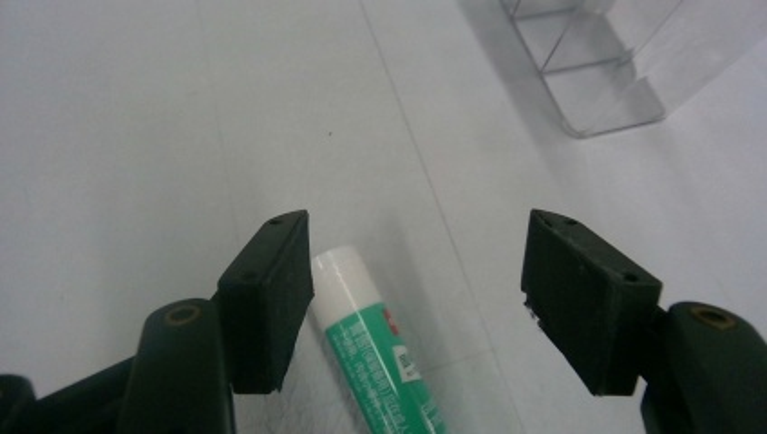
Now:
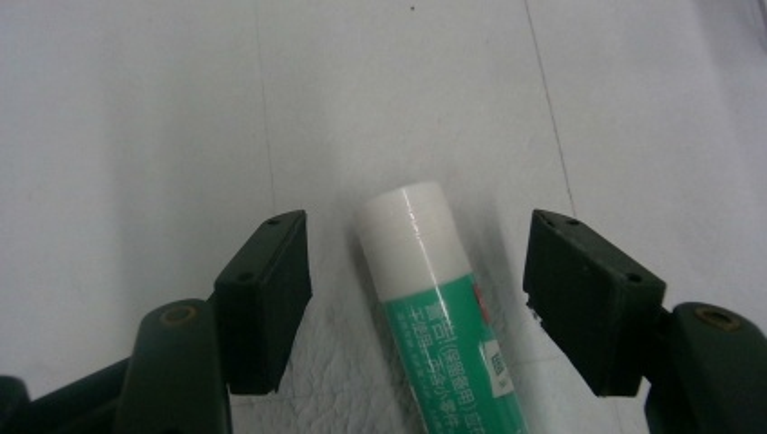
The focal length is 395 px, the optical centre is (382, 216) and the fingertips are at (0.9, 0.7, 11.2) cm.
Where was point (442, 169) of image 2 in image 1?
[354, 226]
